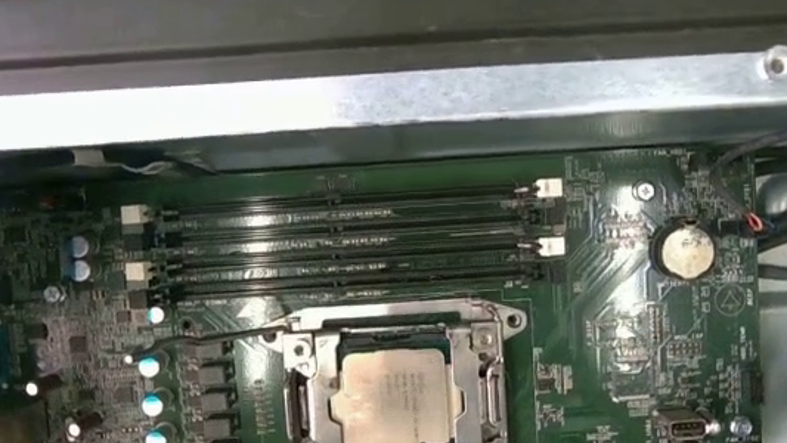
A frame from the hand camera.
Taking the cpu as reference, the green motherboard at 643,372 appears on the right side in the photo.
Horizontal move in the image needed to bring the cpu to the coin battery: right.
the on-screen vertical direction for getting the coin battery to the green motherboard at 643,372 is down
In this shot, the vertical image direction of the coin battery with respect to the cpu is up.
